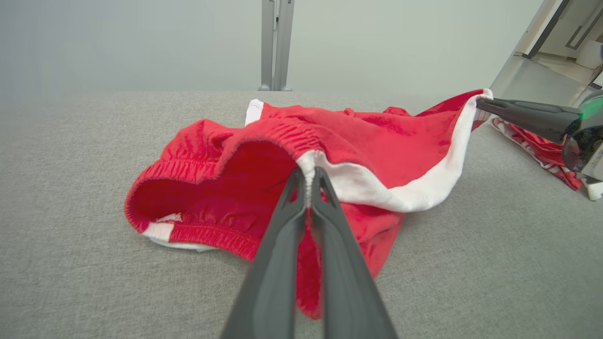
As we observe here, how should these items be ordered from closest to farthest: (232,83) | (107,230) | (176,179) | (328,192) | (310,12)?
(328,192), (176,179), (107,230), (310,12), (232,83)

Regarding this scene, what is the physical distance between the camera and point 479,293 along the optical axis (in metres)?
0.188

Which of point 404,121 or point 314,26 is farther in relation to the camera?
point 314,26

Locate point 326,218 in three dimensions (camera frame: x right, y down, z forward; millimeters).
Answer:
(8, 19, 76)

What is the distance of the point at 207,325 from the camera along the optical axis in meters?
0.146

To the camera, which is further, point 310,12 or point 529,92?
point 529,92

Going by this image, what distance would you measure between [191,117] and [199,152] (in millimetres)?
176

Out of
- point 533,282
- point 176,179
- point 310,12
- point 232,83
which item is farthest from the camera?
point 232,83

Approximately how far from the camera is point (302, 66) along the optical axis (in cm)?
70.9

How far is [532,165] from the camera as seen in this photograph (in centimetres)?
33.9

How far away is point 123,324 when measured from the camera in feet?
0.454

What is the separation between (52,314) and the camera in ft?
0.441

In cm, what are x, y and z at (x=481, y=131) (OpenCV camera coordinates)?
(31.6, -5.3, 39.6)

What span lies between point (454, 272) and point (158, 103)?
0.410 metres

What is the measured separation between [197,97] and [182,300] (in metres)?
0.296

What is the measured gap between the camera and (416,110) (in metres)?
0.418

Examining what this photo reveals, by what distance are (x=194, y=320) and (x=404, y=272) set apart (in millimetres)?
163

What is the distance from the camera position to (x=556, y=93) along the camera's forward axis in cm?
226.6

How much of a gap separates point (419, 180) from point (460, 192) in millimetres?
93

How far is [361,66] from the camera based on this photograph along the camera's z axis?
0.762 m

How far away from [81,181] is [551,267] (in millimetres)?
467

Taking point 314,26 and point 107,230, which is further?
point 314,26

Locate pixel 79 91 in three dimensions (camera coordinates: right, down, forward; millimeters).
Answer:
(-593, -186, 588)
